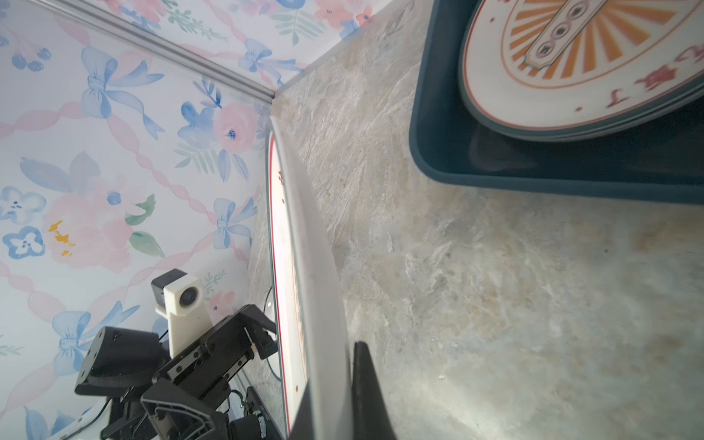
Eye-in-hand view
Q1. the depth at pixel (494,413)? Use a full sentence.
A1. Pixel (494,413) is at a depth of 0.233 metres.

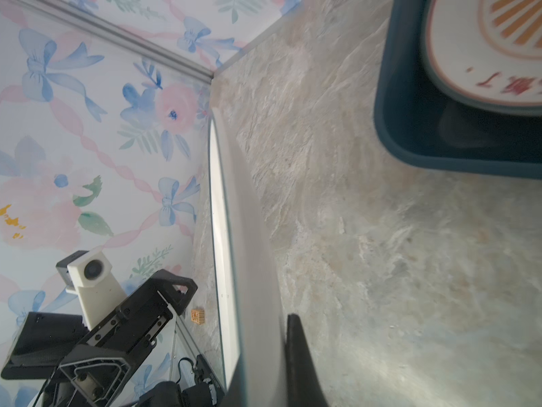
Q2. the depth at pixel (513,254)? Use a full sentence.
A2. Pixel (513,254) is at a depth of 0.180 metres.

